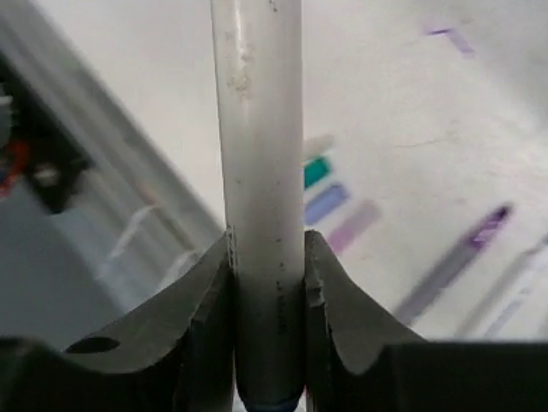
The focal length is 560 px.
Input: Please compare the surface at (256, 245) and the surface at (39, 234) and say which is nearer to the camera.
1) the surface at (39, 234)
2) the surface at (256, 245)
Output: 2
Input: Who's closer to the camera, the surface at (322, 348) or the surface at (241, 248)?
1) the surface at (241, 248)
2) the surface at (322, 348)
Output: 2
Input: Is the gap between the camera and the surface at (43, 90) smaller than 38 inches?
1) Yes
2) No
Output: 1
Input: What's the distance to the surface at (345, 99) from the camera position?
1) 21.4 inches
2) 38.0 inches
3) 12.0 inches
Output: 3
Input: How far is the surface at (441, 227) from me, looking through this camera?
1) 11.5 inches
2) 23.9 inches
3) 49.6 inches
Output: 1
